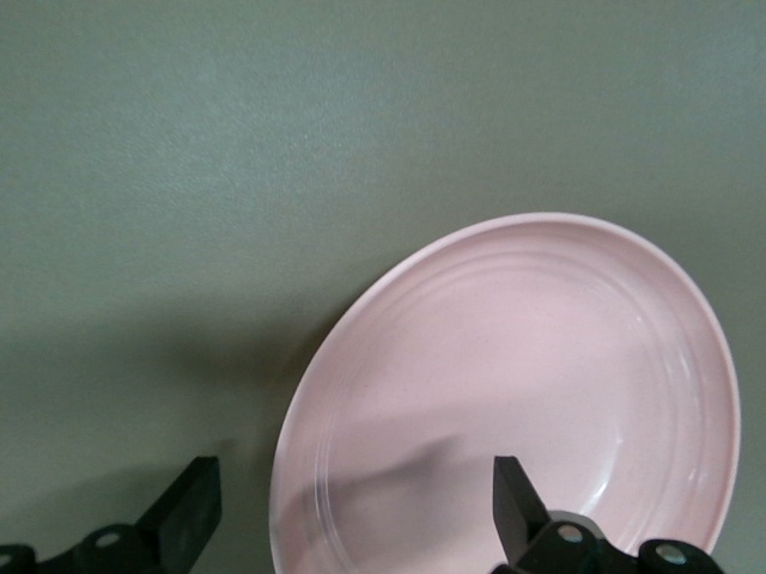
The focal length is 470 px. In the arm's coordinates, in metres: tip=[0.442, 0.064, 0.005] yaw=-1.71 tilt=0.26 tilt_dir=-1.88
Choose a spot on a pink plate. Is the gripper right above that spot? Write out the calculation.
Pink plate: at (546, 340)
Where the gripper would land: (353, 456)
Gap right in the image ≈ 0.084 m
Gap up in the image ≈ 0.037 m
Image right, in the arm's axes = (cos(yaw), sin(yaw)) = (cos(-1.71), sin(-1.71)) = (-0.139, -0.990)
Image up, in the arm's axes = (-sin(yaw), cos(yaw)) = (0.990, -0.139)
Move = gap right × image right + gap up × image up = 0.084 × (-0.139, -0.990) + 0.037 × (0.990, -0.139) = (0.025, -0.088) m
Goal = tip + move = (0.442, 0.064) + (0.025, -0.088) = (0.467, -0.024) m
Length of the move = √(0.025² + (-0.088)²) = 0.091 m
Lined up (within 0.02 m)? 0.091 ≥ 0.02, so no
